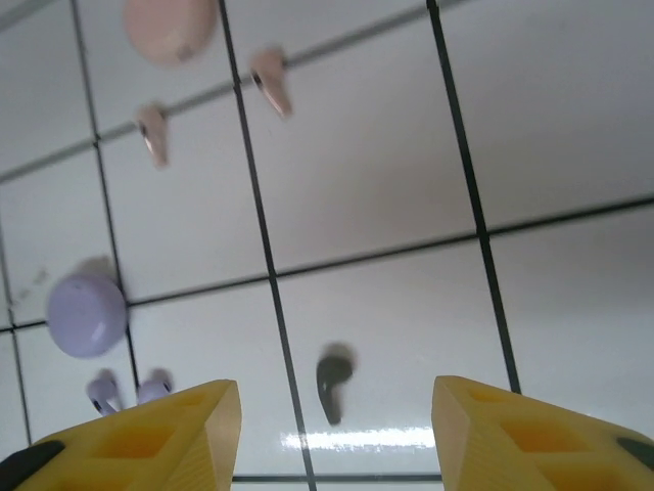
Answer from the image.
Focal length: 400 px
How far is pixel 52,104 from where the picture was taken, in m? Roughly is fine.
0.25 m.

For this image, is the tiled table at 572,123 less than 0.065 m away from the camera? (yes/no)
No.

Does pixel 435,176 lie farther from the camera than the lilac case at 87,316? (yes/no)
No.

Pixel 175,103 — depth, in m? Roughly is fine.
0.22 m.

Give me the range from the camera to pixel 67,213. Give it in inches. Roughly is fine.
10 in.

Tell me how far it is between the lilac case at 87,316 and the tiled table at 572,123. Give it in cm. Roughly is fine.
25 cm.

